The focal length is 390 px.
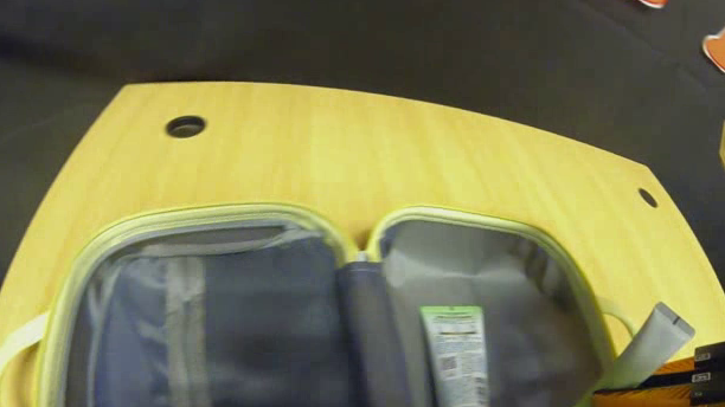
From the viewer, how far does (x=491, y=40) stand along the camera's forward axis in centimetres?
47.1

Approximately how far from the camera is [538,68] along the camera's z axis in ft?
1.597

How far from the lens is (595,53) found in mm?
442

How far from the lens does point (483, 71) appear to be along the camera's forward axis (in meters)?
0.522

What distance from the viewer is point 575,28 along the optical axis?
0.415 m

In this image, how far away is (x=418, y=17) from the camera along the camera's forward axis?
0.471 meters

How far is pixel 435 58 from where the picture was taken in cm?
52.3
